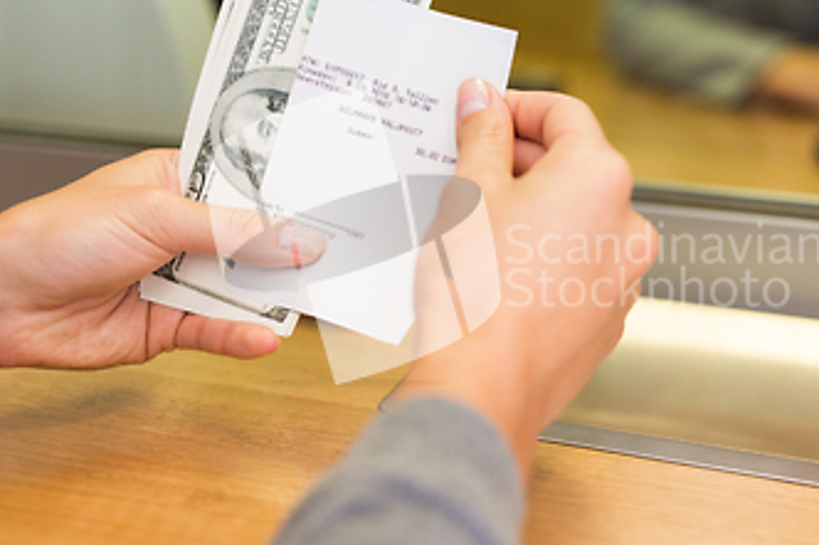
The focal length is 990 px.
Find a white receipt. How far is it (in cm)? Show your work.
Position in the image: (371, 151)
Endpoints: (324, 319), (410, 6)
Size in the image = √((410 − 324)² + (319 − 6)²) = 325 px
Physical size ≈ 11.3 cm
Depth = focal length × physical size ÷ size in the image = 990 × 11.3 ÷ 325 = 34.4 cm
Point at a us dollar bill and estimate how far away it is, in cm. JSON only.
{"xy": [275, 65], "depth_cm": 35.1}
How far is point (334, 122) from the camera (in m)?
0.345
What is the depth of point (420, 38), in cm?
33.6
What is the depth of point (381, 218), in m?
0.346
